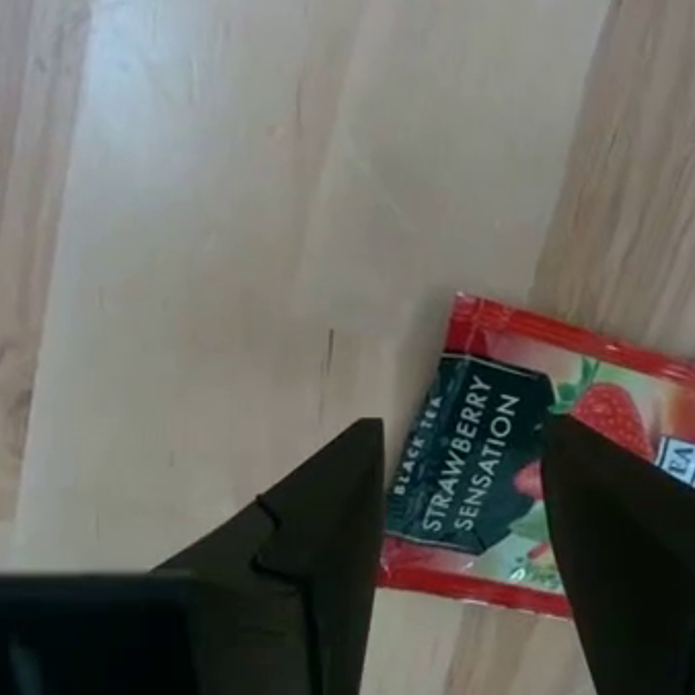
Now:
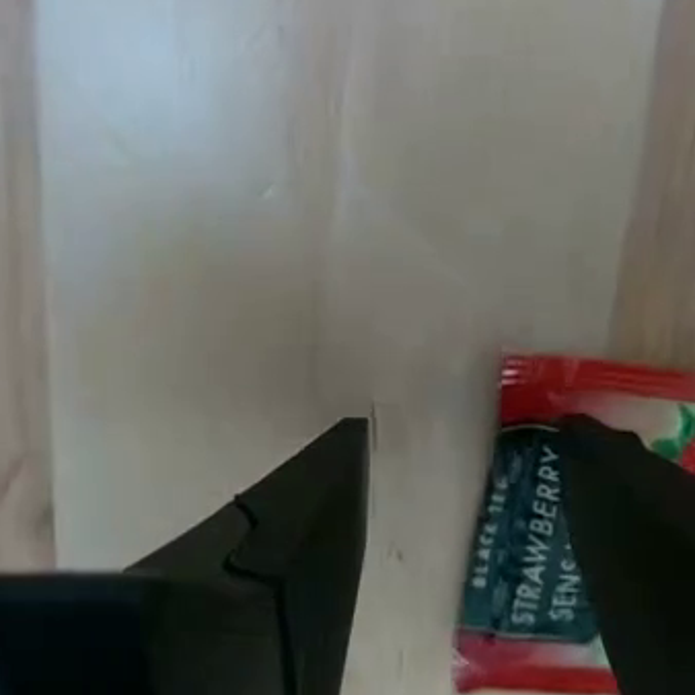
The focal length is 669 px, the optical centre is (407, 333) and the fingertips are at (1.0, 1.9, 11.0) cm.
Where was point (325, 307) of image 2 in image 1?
[307, 247]
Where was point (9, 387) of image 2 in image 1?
[15, 273]
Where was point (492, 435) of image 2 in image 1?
[434, 364]
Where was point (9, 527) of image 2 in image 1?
out of view
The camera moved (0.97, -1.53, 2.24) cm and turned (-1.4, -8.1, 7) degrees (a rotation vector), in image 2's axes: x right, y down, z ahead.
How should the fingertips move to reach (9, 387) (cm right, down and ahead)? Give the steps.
Same point in image 1: (15, 273)
Lens distortion: small
Without the rotation = (15, 273) rotated by (1.4, 8.1, -7) degrees = (127, 301)
Shift in x = 127 - 9 = 118 px
Pixels from centre = 127 - 407 = -280 px
Depth = (focal length * move right - pixels from centre * move ahead) / shift = (669 * 0.97 - (-280) * 2.24) / 118 = (648.93 - (-627.2)) / 118 = 1276.13 / 118 = 10.8 cm
Right of the camera = (x - centre x) * depth / focal length = (9 - 407) * 10.8 / 669 = -6.4 cm
Down from the camera = (y - centre y) * depth / focal length = (387 - 333) * 10.8 / 669 = 0.9 cm
From the fingertips = (right, down, depth) - fingertips = (-6.4, 0.9, 10.8) - (1.0, 1.9, 11.0) = (-7.4, -1.0, -0.2) cm
Between the fingers? no
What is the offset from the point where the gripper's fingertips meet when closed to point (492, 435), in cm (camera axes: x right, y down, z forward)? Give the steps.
Same point in image 1: (434, 364)
Lens distortion: small
Without the rotation = (434, 364) rotated by (1.4, 8.1, -7) degrees = (532, 339)
Shift in y = 339 - 435 = -96 px
Pixels from centre = 339 - 333 = 6 px
Depth = (focal length * move down - pixels from centre * move ahead) / shift = (669 * (-1.53) - 6 * 2.24) / (-96) = (-1023.57 - 13.44) / (-96) = -1037.01 / (-96) = 10.8 cm
Right of the camera = (x - centre x) * depth / focal length = (492 - 407) * 10.8 / 669 = 1.4 cm
Down from the camera = (y - centre y) * depth / focal length = (435 - 333) * 10.8 / 669 = 1.6 cm
From the fingertips = (right, down, depth) - fingertips = (1.4, 1.6, 10.8) - (1.0, 1.9, 11.0) = (0.4, -0.3, -0.2) cm
Between the fingers? yes
